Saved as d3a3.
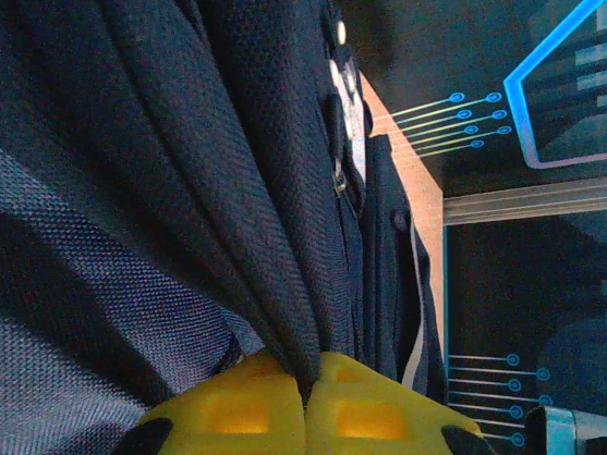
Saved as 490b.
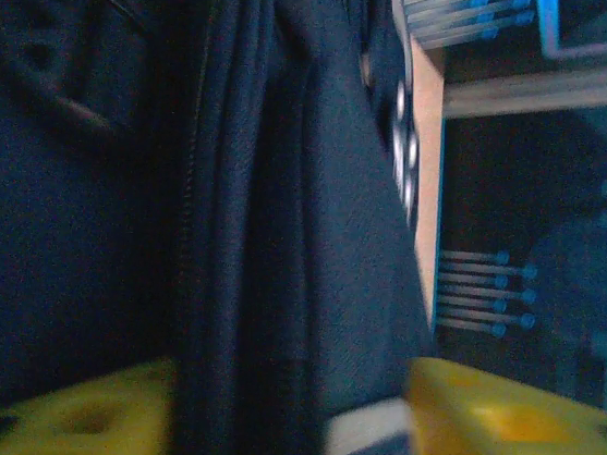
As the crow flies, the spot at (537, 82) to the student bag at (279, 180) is 678 mm.
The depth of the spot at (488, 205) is 681 mm.
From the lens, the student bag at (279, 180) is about 86 mm away.
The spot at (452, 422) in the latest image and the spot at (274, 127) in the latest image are 65 mm apart.
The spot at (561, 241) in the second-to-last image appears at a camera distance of 677 mm.
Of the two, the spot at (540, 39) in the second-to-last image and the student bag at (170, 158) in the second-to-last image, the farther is the spot at (540, 39) in the second-to-last image.
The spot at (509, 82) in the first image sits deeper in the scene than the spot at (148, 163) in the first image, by 420 mm.
